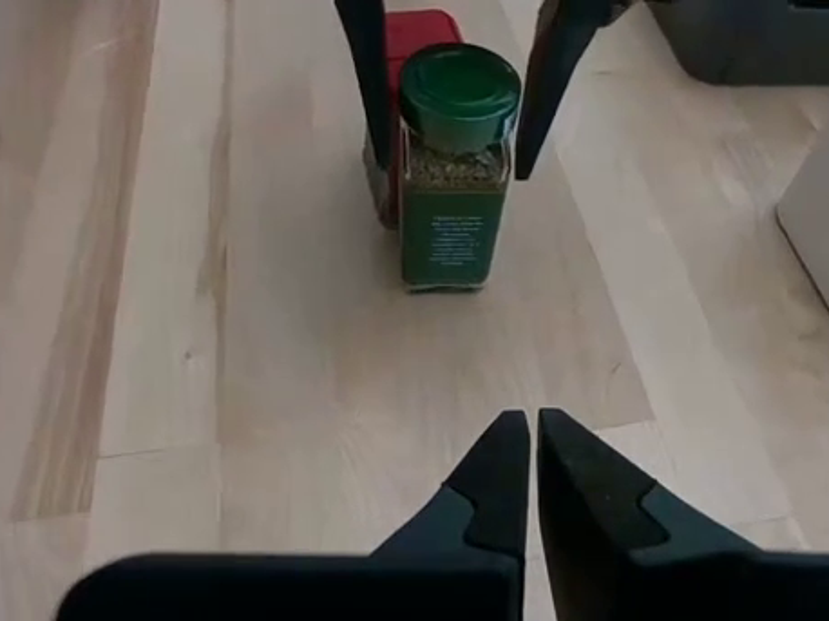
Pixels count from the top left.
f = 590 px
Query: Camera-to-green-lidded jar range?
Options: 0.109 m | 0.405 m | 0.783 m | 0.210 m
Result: 0.210 m
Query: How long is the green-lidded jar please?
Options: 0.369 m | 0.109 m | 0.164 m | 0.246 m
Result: 0.109 m
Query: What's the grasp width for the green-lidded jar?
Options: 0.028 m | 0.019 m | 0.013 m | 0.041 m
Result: 0.041 m
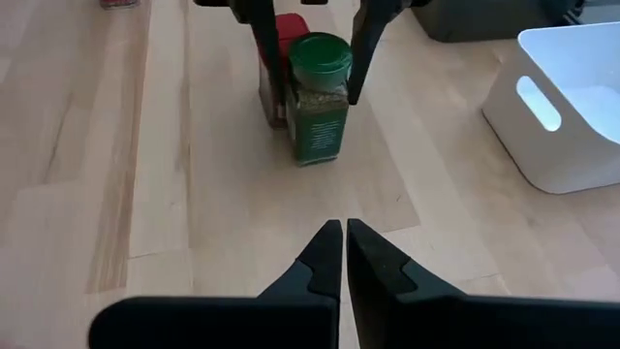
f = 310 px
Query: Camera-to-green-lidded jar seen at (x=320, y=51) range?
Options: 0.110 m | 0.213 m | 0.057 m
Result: 0.213 m
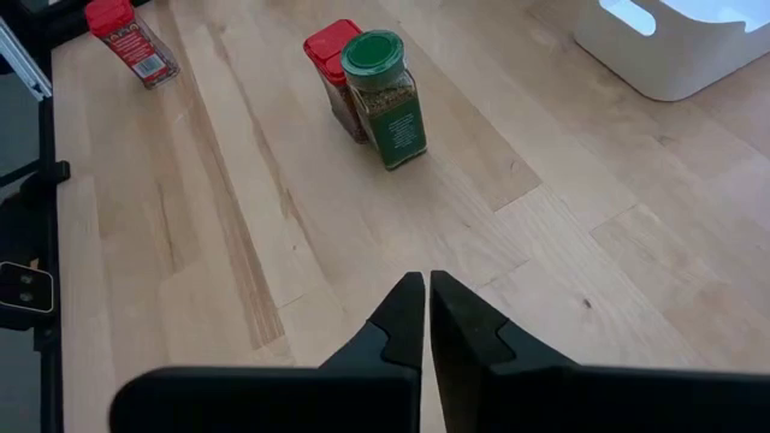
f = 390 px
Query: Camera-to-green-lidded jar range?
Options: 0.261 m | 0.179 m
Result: 0.261 m
